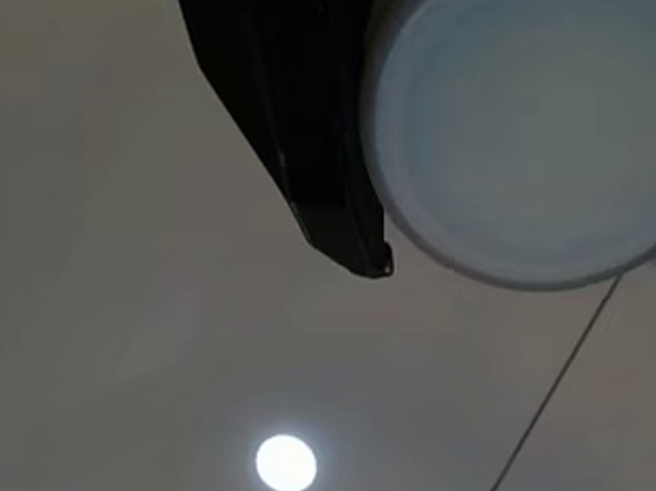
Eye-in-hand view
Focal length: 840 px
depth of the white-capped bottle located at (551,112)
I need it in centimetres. Its depth is about 7.5 centimetres.
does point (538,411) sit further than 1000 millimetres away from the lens No.
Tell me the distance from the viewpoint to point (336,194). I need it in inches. The camera is 3.2 inches from point (336,194).
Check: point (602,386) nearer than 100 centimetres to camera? Yes.
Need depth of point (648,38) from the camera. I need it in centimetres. 7.1 centimetres.
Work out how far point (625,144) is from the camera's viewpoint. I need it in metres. About 0.076 metres.
